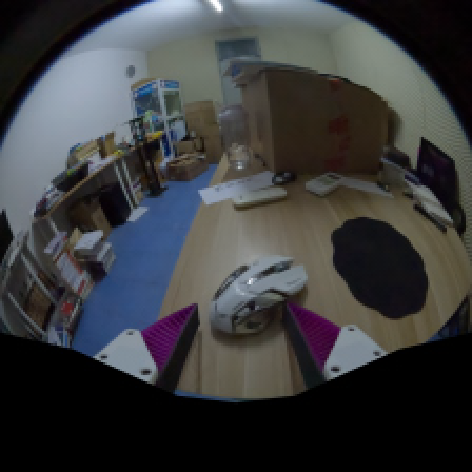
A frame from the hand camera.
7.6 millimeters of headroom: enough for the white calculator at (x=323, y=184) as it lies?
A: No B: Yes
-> A
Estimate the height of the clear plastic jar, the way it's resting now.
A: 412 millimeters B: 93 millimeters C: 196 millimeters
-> C
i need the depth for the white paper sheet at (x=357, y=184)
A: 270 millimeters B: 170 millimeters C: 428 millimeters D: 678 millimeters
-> C
